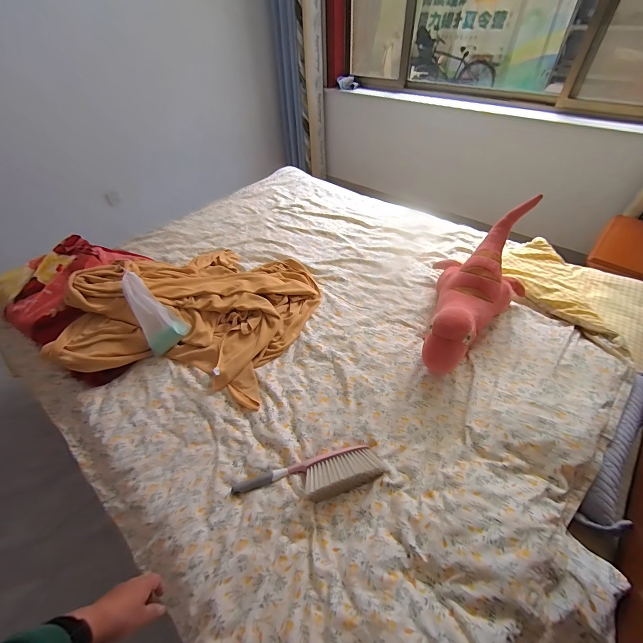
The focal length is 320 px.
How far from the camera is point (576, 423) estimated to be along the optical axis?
0.76 m

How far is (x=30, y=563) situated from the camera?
1.11m

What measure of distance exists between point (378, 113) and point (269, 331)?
7.009 ft

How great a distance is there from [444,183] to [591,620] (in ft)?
8.19

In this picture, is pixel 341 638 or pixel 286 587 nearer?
pixel 341 638

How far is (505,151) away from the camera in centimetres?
207.7

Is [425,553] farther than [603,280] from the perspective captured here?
No

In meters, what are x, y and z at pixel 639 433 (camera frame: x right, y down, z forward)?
(0.828, 0.291, 0.823)

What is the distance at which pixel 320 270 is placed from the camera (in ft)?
4.36

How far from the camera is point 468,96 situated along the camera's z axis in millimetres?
2091

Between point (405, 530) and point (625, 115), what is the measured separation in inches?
86.91

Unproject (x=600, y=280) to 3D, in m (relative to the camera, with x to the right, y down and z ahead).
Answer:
(1.063, -0.155, 1.203)

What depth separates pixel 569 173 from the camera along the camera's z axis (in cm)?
182.4

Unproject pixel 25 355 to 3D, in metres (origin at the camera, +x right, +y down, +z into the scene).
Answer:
(-1.060, 0.122, 1.130)

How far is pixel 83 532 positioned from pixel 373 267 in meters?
1.52

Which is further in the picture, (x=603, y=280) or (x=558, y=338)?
(x=603, y=280)

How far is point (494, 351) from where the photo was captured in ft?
3.33

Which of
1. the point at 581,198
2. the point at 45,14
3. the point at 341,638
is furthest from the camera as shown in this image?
the point at 581,198

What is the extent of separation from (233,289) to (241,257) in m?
0.31

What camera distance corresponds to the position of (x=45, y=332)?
41.79 inches

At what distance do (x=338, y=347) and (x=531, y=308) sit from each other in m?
0.70

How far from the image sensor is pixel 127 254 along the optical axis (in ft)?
4.73

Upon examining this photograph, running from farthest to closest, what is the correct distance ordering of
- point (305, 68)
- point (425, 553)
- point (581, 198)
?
1. point (305, 68)
2. point (581, 198)
3. point (425, 553)
